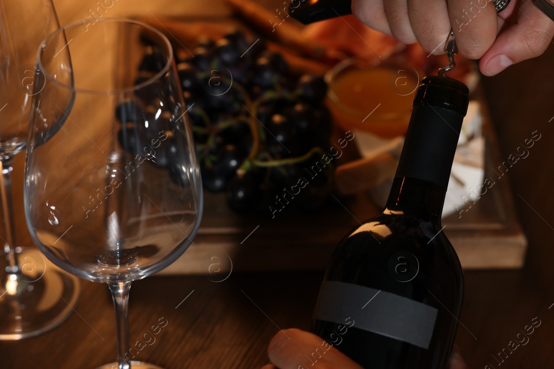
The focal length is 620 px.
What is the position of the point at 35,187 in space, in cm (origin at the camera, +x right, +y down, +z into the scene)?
(-16, 0, 43)

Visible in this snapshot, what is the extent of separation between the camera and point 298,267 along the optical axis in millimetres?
662

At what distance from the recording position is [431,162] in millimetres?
431

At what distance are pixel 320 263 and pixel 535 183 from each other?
29 cm

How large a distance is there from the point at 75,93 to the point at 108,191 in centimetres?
8

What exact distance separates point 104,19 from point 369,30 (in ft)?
1.80

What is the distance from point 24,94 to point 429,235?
14.0 inches

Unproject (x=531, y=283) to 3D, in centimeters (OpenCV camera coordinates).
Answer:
(27, 10, 65)

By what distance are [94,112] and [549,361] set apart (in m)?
0.47

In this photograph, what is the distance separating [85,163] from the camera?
42 cm

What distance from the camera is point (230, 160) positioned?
702 millimetres

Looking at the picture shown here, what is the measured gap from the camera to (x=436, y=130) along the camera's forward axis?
1.40ft

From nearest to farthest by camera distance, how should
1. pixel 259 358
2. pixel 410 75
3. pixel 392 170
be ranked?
pixel 259 358, pixel 392 170, pixel 410 75

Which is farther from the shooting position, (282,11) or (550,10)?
(282,11)

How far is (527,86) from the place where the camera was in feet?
2.86

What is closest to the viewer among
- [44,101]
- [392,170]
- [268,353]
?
[44,101]

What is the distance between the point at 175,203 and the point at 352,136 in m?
0.37

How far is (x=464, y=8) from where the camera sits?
18.6 inches

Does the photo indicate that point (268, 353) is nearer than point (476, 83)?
Yes

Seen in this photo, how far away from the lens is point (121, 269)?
0.46 meters

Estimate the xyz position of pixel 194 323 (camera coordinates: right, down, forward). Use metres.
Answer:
(-0.08, 0.13, 0.61)

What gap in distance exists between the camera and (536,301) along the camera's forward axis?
63 cm
